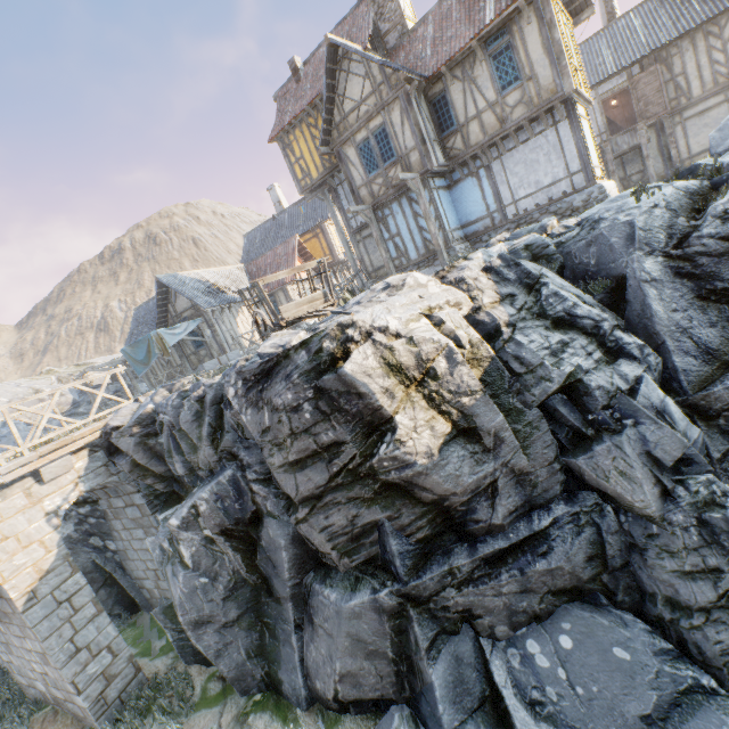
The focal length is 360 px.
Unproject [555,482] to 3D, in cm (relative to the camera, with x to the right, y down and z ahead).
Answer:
(333, 206, 637)

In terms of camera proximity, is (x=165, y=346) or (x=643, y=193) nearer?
(x=643, y=193)

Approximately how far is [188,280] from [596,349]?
23253 millimetres

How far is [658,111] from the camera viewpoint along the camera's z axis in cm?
1778

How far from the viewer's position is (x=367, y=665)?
260 inches

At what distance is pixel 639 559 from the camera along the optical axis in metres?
5.98

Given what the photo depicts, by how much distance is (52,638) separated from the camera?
7824 millimetres

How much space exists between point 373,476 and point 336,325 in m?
2.69

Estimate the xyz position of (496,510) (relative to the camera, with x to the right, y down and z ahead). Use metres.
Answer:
(2.27, 2.52, 6.29)

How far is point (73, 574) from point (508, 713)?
30.8 feet

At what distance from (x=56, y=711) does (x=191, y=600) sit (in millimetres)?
5425

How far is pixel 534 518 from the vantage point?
249 inches

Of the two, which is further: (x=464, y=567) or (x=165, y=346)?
(x=165, y=346)

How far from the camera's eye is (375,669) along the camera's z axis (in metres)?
6.61

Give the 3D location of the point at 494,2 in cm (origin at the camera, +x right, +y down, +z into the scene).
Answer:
(431, -1195, 1204)

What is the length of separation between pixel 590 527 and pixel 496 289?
4.50 metres

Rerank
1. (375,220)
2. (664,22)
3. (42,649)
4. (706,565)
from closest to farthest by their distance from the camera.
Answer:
(706,565)
(42,649)
(375,220)
(664,22)

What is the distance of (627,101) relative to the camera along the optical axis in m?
22.2

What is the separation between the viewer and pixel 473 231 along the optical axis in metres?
15.6

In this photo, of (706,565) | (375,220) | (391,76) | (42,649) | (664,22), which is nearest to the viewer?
(706,565)

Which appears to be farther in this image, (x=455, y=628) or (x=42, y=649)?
(x=42, y=649)

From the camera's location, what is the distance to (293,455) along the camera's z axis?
20.8ft

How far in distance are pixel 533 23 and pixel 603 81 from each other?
1023 centimetres
